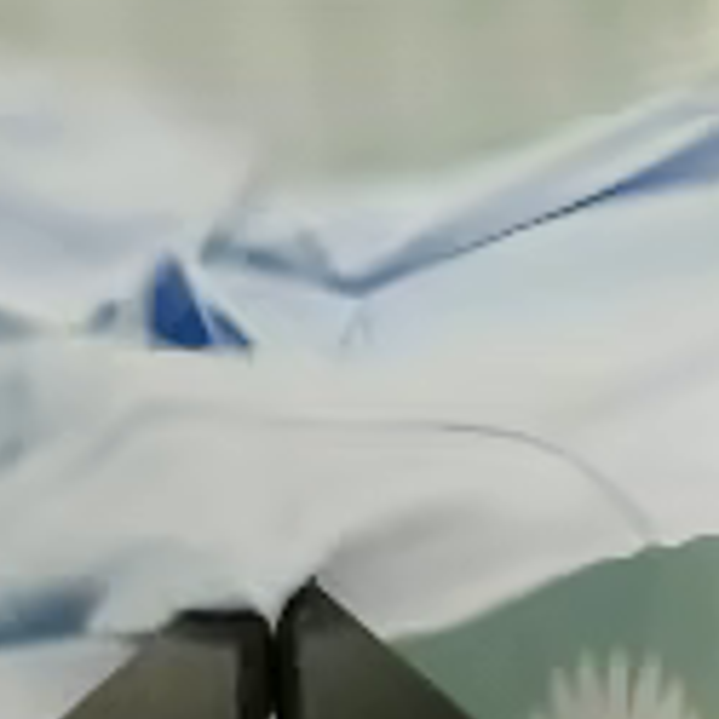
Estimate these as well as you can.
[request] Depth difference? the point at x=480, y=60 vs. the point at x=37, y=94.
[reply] 12.2 cm
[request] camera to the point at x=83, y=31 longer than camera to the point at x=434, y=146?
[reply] No
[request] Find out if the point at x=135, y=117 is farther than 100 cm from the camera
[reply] No
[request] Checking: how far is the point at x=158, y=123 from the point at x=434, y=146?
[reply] 13.1 cm
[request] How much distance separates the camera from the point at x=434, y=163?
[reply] 58.5 cm
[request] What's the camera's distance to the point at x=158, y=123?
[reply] 51.2 cm
